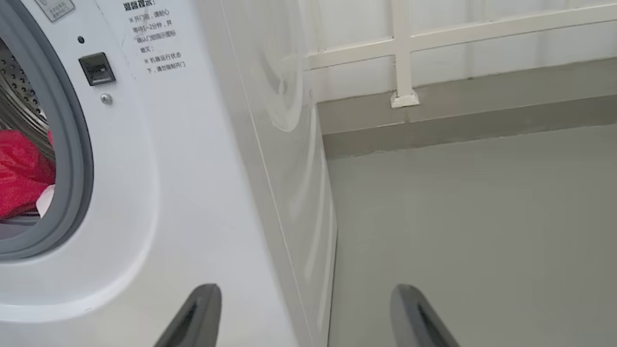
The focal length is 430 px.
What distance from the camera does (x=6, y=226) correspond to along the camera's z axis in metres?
0.486

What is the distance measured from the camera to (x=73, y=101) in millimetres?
362

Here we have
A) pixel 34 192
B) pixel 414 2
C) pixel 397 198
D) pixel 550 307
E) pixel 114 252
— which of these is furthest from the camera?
pixel 414 2

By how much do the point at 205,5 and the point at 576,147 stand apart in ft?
3.299

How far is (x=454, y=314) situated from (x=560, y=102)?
2.335ft

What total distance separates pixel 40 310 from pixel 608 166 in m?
1.084

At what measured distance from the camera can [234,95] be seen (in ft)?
1.157

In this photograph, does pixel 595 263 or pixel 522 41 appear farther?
pixel 522 41

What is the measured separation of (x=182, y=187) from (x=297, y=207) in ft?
0.629

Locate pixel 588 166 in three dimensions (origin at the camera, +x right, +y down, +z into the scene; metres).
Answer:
(0.604, -0.012, 0.967)

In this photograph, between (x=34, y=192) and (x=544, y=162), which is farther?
(x=544, y=162)

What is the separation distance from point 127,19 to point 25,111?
0.613 metres

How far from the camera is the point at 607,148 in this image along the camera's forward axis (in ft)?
3.341

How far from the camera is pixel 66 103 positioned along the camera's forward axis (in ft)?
1.180

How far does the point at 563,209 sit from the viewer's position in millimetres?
845

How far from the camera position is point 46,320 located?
0.469m

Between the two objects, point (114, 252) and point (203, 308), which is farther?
point (114, 252)

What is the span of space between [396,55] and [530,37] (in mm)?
408

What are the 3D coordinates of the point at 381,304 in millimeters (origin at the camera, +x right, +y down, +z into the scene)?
(121, 220, 706)

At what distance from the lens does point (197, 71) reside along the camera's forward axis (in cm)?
32.0

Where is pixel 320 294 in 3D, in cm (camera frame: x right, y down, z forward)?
(1.6, 18.0, 62.4)

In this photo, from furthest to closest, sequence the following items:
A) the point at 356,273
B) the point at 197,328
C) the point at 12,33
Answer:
the point at 356,273 > the point at 12,33 > the point at 197,328

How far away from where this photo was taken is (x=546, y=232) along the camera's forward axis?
79.7 centimetres
